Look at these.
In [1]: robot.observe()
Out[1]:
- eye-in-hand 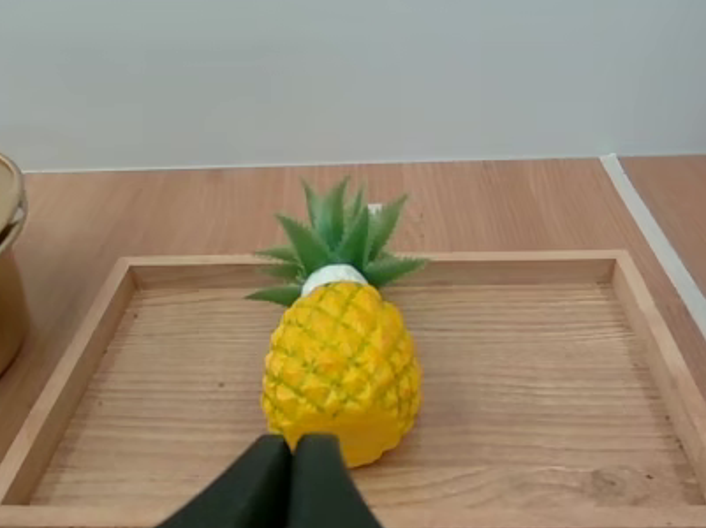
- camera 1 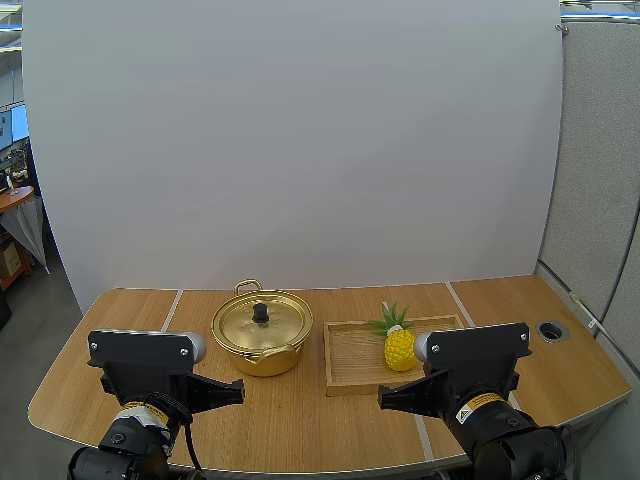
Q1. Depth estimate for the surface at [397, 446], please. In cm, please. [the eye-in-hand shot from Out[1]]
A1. 26.5 cm.

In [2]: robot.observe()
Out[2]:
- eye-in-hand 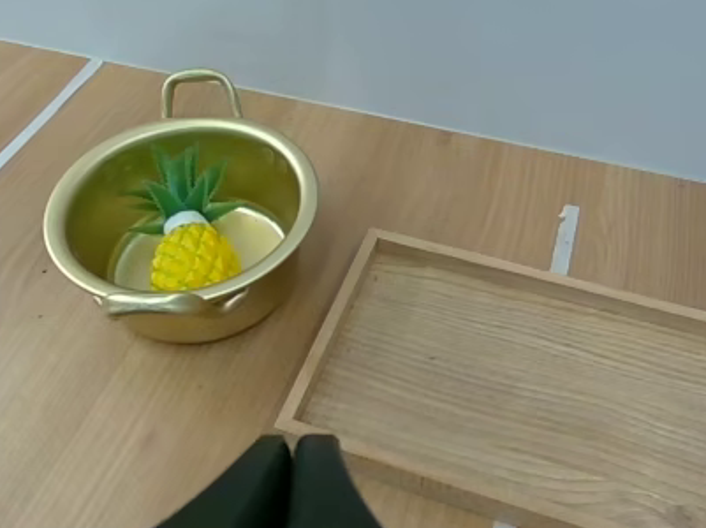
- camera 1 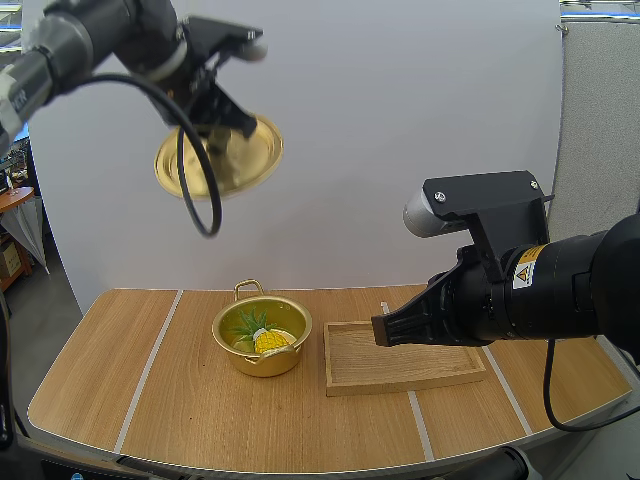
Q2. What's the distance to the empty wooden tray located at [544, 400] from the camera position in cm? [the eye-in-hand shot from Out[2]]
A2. 39.4 cm.

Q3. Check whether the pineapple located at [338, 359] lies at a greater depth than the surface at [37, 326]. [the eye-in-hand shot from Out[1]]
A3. No.

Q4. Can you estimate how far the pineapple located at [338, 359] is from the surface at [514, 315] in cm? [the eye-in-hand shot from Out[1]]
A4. 13.0 cm.

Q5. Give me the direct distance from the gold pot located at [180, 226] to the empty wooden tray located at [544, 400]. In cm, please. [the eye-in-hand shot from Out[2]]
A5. 24.7 cm.

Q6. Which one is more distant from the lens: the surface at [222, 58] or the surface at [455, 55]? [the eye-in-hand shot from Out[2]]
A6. The surface at [222, 58].

